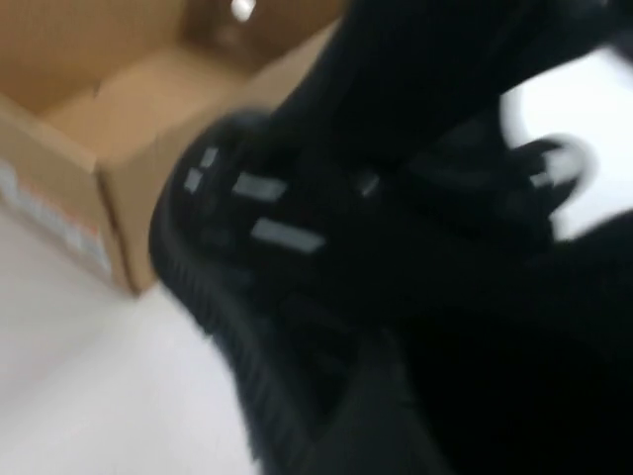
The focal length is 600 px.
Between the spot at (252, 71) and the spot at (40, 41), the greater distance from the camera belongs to the spot at (252, 71).
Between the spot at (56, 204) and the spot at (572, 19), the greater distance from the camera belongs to the spot at (56, 204).
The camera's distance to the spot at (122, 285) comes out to 40.2 centimeters.
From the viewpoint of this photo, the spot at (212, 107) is 35.8 centimeters away.
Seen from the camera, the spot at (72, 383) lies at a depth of 35.8 centimeters.
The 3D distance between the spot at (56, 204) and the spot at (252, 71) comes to 25.9 centimeters.
